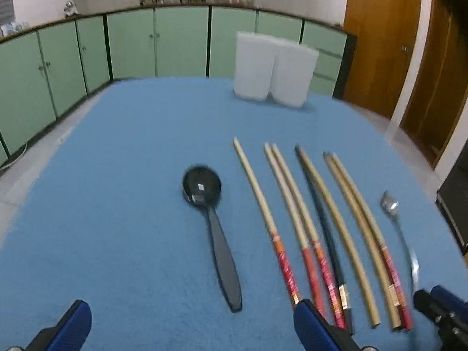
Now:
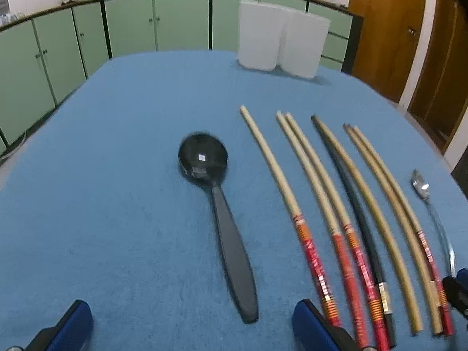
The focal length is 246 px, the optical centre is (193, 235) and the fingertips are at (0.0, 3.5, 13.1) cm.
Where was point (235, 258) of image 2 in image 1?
[225, 265]
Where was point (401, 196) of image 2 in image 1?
[368, 215]
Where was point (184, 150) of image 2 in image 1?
[187, 180]
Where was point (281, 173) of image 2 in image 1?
[264, 199]
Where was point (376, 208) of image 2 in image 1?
[342, 226]
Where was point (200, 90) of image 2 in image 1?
[198, 121]
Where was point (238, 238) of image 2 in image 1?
[228, 250]
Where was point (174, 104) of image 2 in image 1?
[176, 135]
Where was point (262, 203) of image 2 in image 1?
[247, 222]
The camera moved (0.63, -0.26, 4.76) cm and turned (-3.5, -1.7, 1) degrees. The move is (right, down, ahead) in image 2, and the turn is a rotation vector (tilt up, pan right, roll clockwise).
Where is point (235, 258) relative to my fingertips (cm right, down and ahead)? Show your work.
In image 1: (225, 265)
Lens distortion: small
With the camera's turn undone = (225, 265) rotated by (3.5, 1.7, -1) degrees = (233, 249)
Shift in y = 249 - 258 = -9 px, too small to triangulate
Depth: about 13.2 cm
Right of the camera = (x - centre x) * depth / focal length = (235 - 193) * 13.2 / 246 = 2.3 cm
Down from the camera = (y - centre y) * depth / focal length = (258 - 235) * 13.2 / 246 = 1.2 cm
From the fingertips = (right, down, depth) - fingertips = (2.3, 1.2, 13.2) - (0.0, 3.5, 13.1) = (2.3, -2.3, 0.1) cm
Is that point where the fingertips would close? no
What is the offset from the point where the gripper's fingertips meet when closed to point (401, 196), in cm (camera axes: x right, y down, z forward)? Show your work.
In image 1: (368, 215)
Lens distortion: too large to triangulate
Depth: about 16.0 cm
Right of the camera: about 18.8 cm
Down from the camera: about -3.5 cm
From the fingertips = (right, down, depth) - fingertips = (18.8, -3.5, 16.0) - (0.0, 3.5, 13.1) = (18.8, -7.0, 2.9) cm
Is that point where the fingertips would close? no
